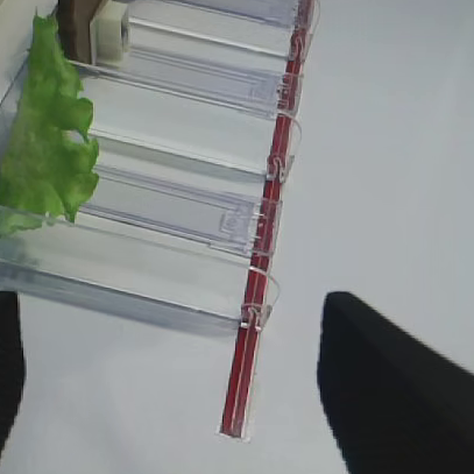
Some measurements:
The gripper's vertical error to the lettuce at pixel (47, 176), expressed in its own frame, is 2.4 centimeters down.
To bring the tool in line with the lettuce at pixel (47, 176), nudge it left.
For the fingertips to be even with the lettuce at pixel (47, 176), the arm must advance 16.3 centimeters.
